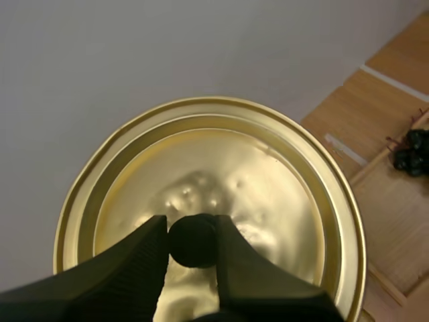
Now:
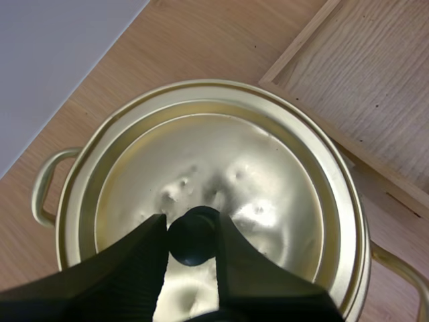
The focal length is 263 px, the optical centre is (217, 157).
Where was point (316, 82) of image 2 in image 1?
hidden
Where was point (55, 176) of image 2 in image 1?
hidden
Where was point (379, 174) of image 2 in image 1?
[373, 274]
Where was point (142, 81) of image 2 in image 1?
hidden
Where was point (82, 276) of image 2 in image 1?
on the gripper
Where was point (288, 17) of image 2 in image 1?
hidden
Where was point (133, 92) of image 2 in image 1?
hidden
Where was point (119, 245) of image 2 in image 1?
on the gripper
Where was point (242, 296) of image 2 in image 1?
on the gripper
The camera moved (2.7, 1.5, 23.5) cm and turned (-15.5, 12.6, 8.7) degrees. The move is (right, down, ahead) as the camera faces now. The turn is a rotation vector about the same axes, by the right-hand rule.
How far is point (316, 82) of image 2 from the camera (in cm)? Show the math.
In image 1: hidden, so can't triangulate
Depth ≈ 21.5 cm
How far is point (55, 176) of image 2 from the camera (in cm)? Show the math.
In image 1: hidden, so can't triangulate
Depth ≈ 24.7 cm
